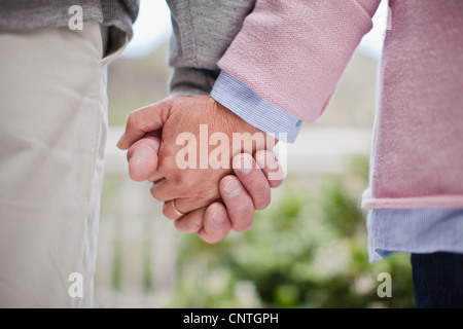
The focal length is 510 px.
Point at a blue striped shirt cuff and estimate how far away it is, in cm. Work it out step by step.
Position in the image: (255, 108)
Endpoints: (215, 82), (296, 136)
Apparent span = √((296 − 215)² + (136 − 82)²) = 97 px
Actual span ≈ 10.0 cm
Depth = focal length × actual span ÷ apparent span = 510 × 10.0 ÷ 97 = 52.6 cm
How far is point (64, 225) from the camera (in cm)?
48.5
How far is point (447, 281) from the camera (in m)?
0.443
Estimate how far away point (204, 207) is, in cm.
59.8
